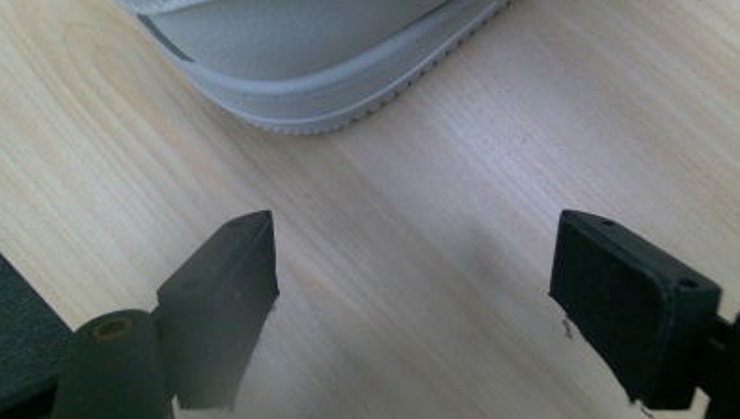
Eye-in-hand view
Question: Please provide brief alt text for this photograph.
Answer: Grey shoe on a pale wood-grain surface

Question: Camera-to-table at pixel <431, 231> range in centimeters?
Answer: Approx. 13.4 cm

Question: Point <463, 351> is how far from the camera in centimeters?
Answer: Approx. 13.2 cm

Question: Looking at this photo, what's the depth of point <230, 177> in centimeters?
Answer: Approx. 13.8 cm

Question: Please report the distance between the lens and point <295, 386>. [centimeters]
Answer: Approx. 13.5 cm

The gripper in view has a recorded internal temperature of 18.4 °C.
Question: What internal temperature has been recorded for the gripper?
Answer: The recorded internal temperature of the gripper is 18.4 °C.

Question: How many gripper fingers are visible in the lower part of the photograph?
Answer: Two gripper fingers are visible.

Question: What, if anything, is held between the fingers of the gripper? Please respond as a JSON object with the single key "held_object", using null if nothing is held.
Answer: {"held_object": null}

